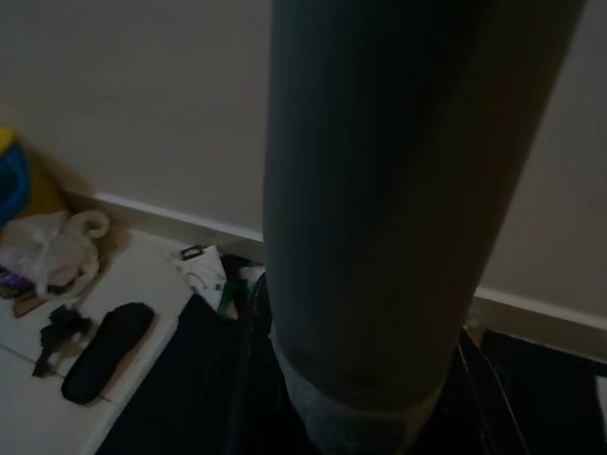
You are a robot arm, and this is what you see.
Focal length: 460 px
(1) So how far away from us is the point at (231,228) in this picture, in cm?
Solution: 89.9 centimeters from the camera.
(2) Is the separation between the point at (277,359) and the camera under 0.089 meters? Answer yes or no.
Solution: yes
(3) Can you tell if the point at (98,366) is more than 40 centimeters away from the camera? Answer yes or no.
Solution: yes
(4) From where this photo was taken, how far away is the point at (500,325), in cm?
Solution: The camera is 74.1 centimeters from the point at (500,325).
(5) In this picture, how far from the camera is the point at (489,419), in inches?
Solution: About 2.5 inches.
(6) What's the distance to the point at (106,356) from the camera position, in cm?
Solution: Close to 88.7 centimeters.
